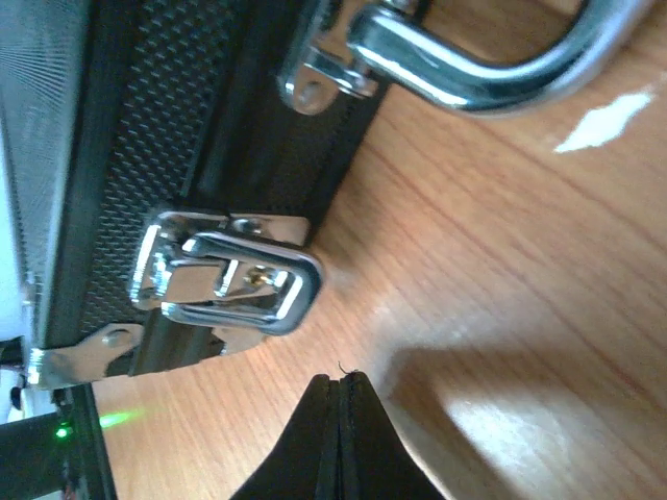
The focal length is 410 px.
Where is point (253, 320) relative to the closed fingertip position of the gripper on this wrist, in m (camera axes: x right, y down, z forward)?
(-0.021, -0.017, 0.006)

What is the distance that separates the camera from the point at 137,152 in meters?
0.074

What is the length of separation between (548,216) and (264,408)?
0.111m

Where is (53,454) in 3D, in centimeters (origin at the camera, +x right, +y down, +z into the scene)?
(-22.3, 16.3, 32.4)

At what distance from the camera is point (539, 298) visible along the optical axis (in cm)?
7.3

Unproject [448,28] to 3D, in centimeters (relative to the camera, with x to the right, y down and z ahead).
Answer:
(2.4, -4.7, 8.7)

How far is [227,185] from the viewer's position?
0.087m

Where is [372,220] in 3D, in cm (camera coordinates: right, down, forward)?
(1.0, -0.8, 10.5)

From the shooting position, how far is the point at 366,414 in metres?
0.070

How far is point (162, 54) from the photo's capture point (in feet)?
0.218

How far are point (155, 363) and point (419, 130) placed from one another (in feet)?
0.300

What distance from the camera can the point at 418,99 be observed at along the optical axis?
9.4 centimetres

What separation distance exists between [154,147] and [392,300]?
0.062 meters

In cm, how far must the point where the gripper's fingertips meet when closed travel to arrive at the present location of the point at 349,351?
1.7

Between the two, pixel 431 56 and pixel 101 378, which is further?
pixel 101 378

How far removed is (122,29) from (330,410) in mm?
71

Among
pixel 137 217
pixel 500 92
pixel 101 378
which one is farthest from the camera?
pixel 101 378

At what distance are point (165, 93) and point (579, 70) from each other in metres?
0.065

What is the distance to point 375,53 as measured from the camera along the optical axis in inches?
2.77

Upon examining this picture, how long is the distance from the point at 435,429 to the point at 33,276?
3.86 inches

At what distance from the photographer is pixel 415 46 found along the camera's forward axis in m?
0.067

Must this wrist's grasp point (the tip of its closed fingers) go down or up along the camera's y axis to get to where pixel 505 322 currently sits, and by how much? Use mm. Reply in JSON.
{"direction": "up", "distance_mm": 20}

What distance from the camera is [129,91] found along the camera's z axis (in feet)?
0.221

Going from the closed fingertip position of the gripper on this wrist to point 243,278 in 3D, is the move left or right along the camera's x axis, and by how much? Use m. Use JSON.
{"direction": "left", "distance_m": 0.021}

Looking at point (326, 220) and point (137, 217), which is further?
point (326, 220)

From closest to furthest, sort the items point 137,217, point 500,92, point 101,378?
point 500,92 → point 137,217 → point 101,378
